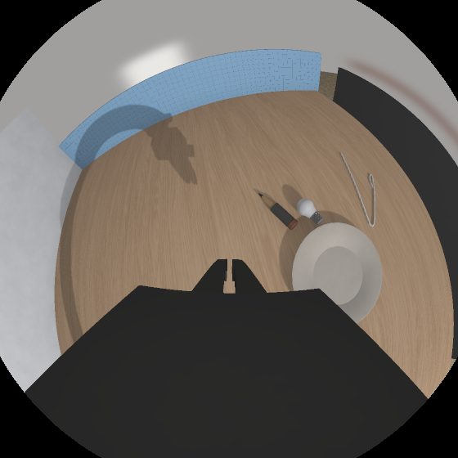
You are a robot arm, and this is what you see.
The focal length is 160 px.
the depth at the marker?
A: 251 millimeters
B: 130 millimeters
A
What move do the gripper fingers need, in their own frame, to reach the plate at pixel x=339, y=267?
A: 174 millimeters to the left / 35 millimeters up / 60 millimeters forward
B: 174 millimeters to the right / 35 millimeters up / 60 millimeters forward
C: 174 millimeters to the right / 35 millimeters down / 60 millimeters forward
D: 174 millimeters to the left / 35 millimeters down / 60 millimeters forward
C
How far must I translate sideways so my jaws align with the bulb?
A: 125 millimeters to the right
B: 125 millimeters to the left
A
The gripper should point straight at pixel x=271, y=149. How far must it move in each in-plane direction?
A: 96 millimeters to the left / 193 millimeters down
B: 96 millimeters to the right / 193 millimeters down
C: 96 millimeters to the right / 193 millimeters up
D: 96 millimeters to the left / 193 millimeters up
C
Pixel x=154, y=202 or pixel x=318, y=246: which one is nearer the fingertips?
A: pixel x=154, y=202
B: pixel x=318, y=246
B
How far does the arm still need to advance before the fingertips are even with pixel x=271, y=149?
A: 110 millimeters
B: 210 millimeters
B
Left of the end effector or right of it, where's the marker?
A: left
B: right
B
